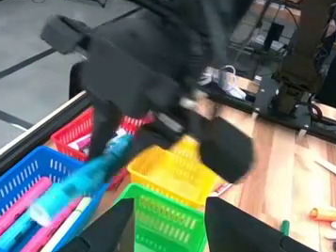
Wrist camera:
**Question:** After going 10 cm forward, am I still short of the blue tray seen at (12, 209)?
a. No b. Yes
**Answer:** b

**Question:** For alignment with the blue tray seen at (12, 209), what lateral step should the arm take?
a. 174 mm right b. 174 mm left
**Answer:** b

